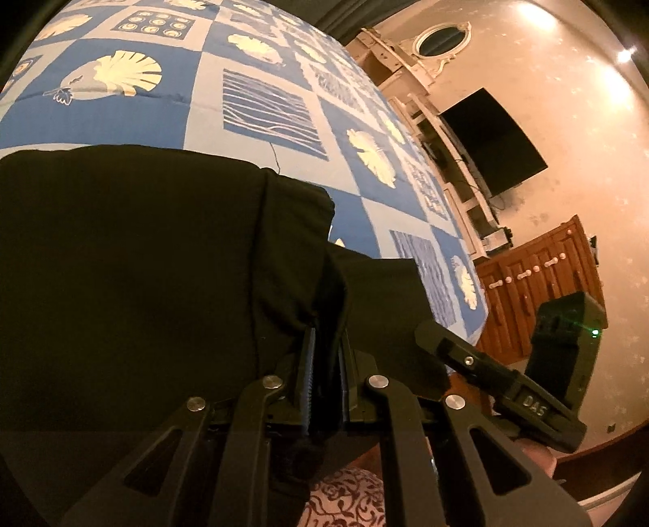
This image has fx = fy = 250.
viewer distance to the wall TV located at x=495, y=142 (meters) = 1.275
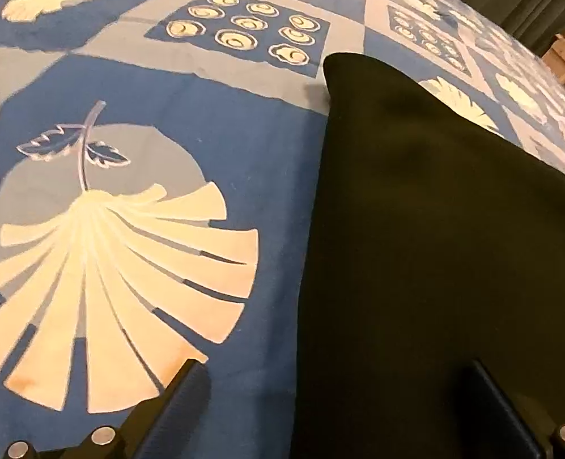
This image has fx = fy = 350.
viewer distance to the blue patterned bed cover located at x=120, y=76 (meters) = 0.196
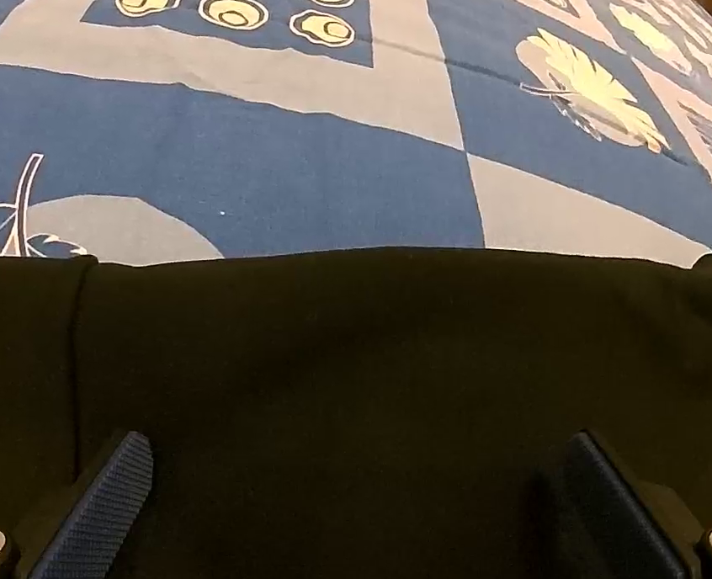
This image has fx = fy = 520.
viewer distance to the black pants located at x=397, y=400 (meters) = 0.125
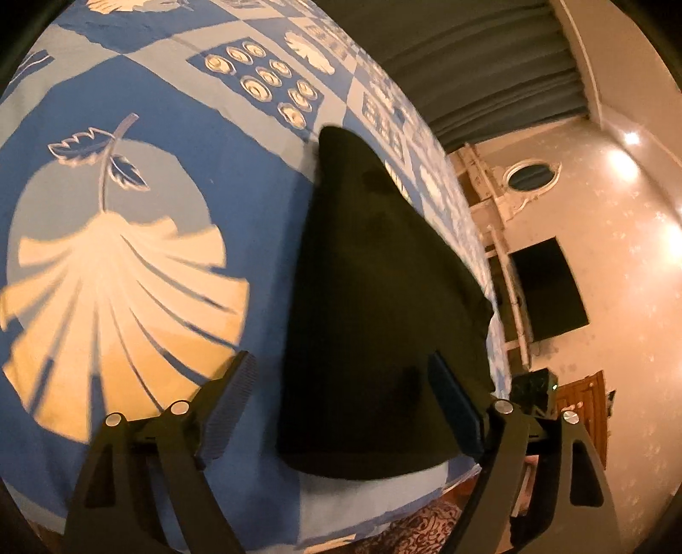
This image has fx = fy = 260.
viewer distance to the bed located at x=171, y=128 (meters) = 0.116
